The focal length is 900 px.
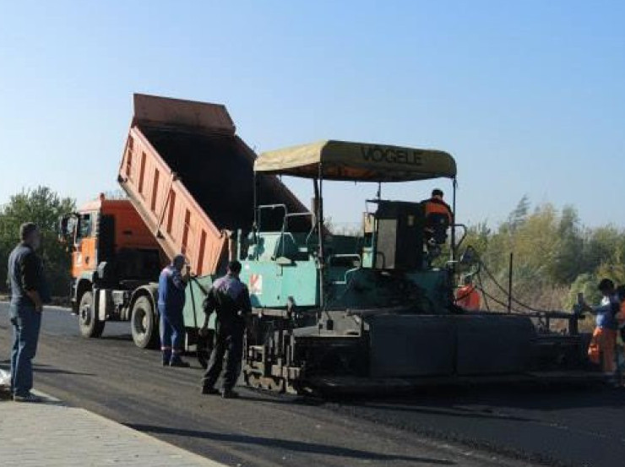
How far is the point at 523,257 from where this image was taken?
1034 inches

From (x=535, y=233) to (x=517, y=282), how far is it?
4.08 m

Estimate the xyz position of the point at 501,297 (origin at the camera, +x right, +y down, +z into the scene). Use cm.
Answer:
(449, 153, 2137)

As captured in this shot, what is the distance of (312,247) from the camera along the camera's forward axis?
12.0 m

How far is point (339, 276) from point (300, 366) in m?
1.87

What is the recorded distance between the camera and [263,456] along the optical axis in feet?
23.9

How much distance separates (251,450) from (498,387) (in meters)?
5.05

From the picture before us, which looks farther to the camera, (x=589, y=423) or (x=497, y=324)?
(x=497, y=324)

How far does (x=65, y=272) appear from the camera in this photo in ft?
136

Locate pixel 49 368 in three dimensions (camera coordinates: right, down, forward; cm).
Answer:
(-374, 192, 1264)

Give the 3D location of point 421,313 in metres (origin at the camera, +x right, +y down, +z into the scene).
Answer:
(1.42, 1.04, 11.66)

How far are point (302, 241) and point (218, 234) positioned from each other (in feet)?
6.15

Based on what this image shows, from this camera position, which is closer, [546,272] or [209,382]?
[209,382]

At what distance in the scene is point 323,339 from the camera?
33.8 ft

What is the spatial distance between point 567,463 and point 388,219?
505 centimetres

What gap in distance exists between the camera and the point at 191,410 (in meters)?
9.35

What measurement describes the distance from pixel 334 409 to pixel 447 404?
4.56 feet

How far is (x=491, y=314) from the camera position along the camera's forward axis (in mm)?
11783

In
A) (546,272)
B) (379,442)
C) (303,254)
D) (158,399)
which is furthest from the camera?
(546,272)

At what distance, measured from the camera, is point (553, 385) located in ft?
38.9

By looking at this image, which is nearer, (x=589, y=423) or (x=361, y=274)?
(x=589, y=423)

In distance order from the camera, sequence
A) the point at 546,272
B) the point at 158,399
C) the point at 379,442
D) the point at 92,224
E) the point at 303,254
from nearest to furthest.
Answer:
the point at 379,442 → the point at 158,399 → the point at 303,254 → the point at 92,224 → the point at 546,272

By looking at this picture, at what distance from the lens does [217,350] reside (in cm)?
1049
